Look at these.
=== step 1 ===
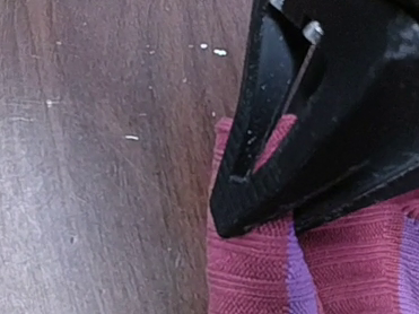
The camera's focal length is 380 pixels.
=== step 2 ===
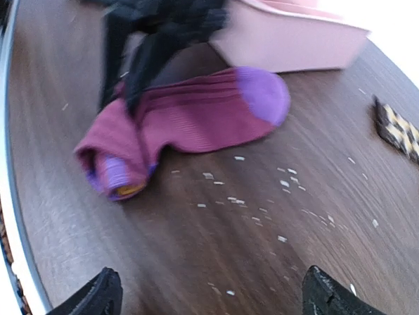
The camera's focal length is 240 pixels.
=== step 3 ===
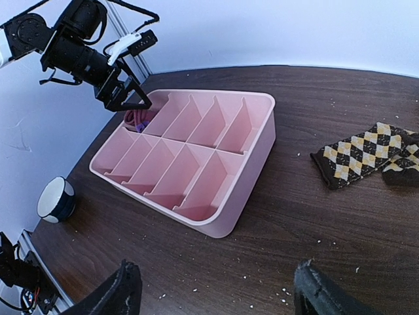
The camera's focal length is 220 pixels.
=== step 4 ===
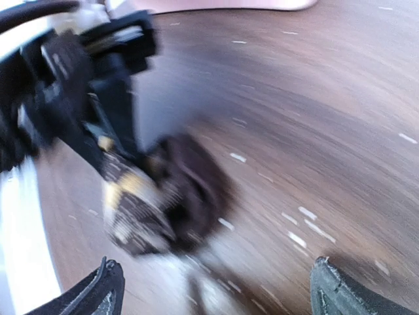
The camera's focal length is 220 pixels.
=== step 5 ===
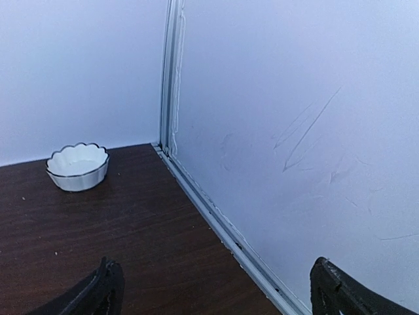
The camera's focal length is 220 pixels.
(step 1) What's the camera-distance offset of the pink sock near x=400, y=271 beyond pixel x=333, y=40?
~54 mm
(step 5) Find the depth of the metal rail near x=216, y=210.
~411 mm
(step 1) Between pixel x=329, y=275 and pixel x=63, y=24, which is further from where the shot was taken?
Pixel x=63, y=24
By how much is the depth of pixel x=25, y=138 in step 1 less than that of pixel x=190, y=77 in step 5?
336 mm
